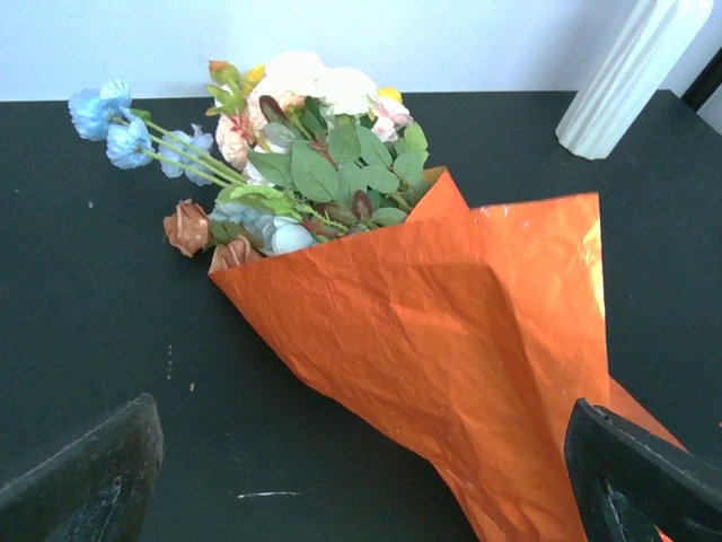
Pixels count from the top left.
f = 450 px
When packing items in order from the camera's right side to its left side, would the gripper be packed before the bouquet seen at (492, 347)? no
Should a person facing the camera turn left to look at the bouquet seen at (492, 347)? yes
